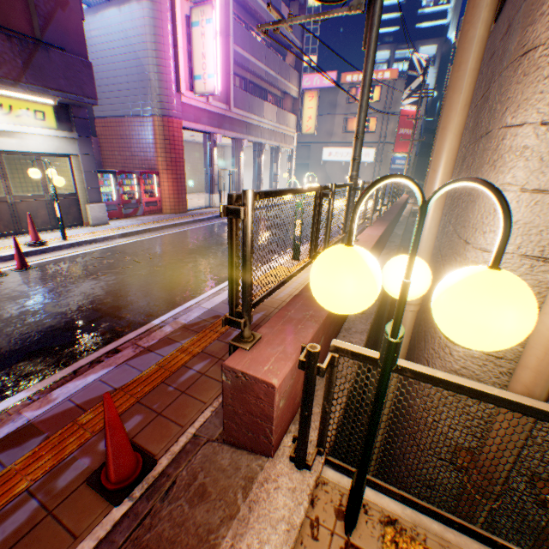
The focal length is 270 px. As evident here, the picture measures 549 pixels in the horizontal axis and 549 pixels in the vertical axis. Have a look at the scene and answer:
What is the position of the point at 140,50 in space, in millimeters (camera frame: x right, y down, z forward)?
(-5930, -9908, 12125)

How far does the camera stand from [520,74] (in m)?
1.71

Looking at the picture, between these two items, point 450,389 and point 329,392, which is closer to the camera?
point 450,389

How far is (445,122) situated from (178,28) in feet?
48.7

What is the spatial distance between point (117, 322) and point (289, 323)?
3.64 meters

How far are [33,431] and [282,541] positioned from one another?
2543 mm

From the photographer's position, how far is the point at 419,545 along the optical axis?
182cm

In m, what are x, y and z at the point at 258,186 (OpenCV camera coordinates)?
(-1.26, -6.97, 21.75)

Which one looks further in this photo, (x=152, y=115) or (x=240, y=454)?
(x=152, y=115)

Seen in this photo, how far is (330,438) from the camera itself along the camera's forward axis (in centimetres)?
227

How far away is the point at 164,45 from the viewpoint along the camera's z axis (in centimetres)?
1203

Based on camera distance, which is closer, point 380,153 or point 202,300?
point 202,300

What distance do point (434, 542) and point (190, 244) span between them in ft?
31.4

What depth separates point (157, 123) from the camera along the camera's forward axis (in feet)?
42.6

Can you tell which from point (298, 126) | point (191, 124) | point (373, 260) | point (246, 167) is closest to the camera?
point (373, 260)

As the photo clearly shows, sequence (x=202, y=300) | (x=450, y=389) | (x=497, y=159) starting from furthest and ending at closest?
(x=202, y=300)
(x=497, y=159)
(x=450, y=389)

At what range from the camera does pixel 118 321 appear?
493 centimetres

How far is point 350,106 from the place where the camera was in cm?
3119

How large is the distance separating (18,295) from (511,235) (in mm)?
7900

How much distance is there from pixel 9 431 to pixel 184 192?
13.5m

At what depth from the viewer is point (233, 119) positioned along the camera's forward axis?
17.1 meters

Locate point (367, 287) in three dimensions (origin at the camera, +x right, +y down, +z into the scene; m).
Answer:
(0.33, 0.05, 0.98)

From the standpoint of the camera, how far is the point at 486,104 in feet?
7.72
